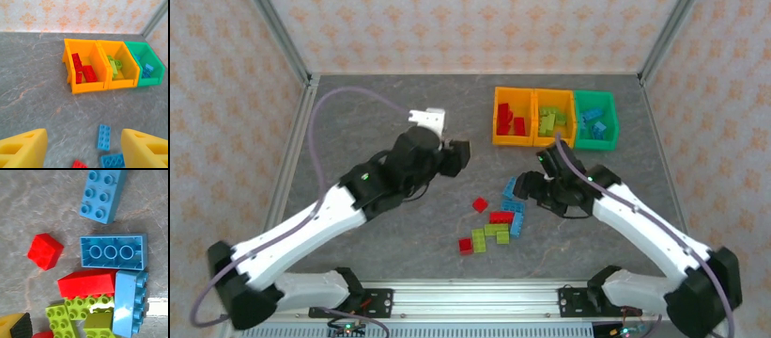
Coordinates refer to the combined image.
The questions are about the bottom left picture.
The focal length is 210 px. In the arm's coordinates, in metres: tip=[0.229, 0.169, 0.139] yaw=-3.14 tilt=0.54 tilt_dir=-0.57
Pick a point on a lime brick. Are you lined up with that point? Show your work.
Lime brick: pixel (64, 327)
Spot straight below the gripper: (158, 262)
Offset right in the image ≈ -0.108 m
Offset up in the image ≈ -0.093 m
Image right, in the arm's axes = (cos(yaw), sin(yaw)) = (cos(-3.14), sin(-3.14)) = (-1.000, -0.002)
Image up, in the arm's axes = (-sin(yaw), cos(yaw)) = (0.002, -1.000)
Move = offset right × image right + offset up × image up = -0.108 × (-1.000, -0.002) + (-0.093) × (0.002, -1.000) = (0.108, 0.093) m
Target = tip + move = (0.229, 0.169) + (0.108, 0.093) = (0.337, 0.262) m
Distance to move = √(0.108² + 0.093²) = 0.143 m
Lined up (within 0.02 m)? 0.143 ≥ 0.02, so no
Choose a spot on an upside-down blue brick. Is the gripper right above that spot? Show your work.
Upside-down blue brick: pixel (112, 251)
Spot straight below the gripper: (158, 262)
Offset right in the image ≈ -0.041 m
Offset up in the image ≈ 0.010 m
Image right, in the arm's axes = (cos(yaw), sin(yaw)) = (cos(-3.14), sin(-3.14)) = (-1.000, -0.002)
Image up, in the arm's axes = (-sin(yaw), cos(yaw)) = (0.002, -1.000)
Move = offset right × image right + offset up × image up = -0.041 × (-1.000, -0.002) + 0.010 × (0.002, -1.000) = (0.041, -0.010) m
Target = tip + move = (0.229, 0.169) + (0.041, -0.010) = (0.270, 0.159) m
Distance to move = √(0.041² + (-0.010)²) = 0.042 m
Lined up (within 0.02 m)? 0.042 ≥ 0.02, so no
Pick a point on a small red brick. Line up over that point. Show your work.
Small red brick: pixel (45, 250)
Spot straight below the gripper: (158, 262)
Offset right in the image ≈ -0.124 m
Offset up in the image ≈ 0.004 m
Image right, in the arm's axes = (cos(yaw), sin(yaw)) = (cos(-3.14), sin(-3.14)) = (-1.000, -0.002)
Image up, in the arm's axes = (-sin(yaw), cos(yaw)) = (0.002, -1.000)
Move = offset right × image right + offset up × image up = -0.124 × (-1.000, -0.002) + 0.004 × (0.002, -1.000) = (0.124, -0.004) m
Target = tip + move = (0.229, 0.169) + (0.124, -0.004) = (0.353, 0.165) m
Distance to move = √(0.124² + (-0.004)²) = 0.124 m
Lined up already (within 0.02 m)? 0.124 ≥ 0.02, so no
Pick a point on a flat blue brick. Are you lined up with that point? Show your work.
Flat blue brick: pixel (104, 186)
Spot straight below the gripper: (158, 262)
Offset right in the image ≈ -0.049 m
Offset up in the image ≈ 0.072 m
Image right, in the arm's axes = (cos(yaw), sin(yaw)) = (cos(-3.14), sin(-3.14)) = (-1.000, -0.002)
Image up, in the arm's axes = (-sin(yaw), cos(yaw)) = (0.002, -1.000)
Move = offset right × image right + offset up × image up = -0.049 × (-1.000, -0.002) + 0.072 × (0.002, -1.000) = (0.049, -0.072) m
Target = tip + move = (0.229, 0.169) + (0.049, -0.072) = (0.278, 0.097) m
Distance to move = √(0.049² + (-0.072)²) = 0.087 m
Lined up (within 0.02 m)? 0.087 ≥ 0.02, so no
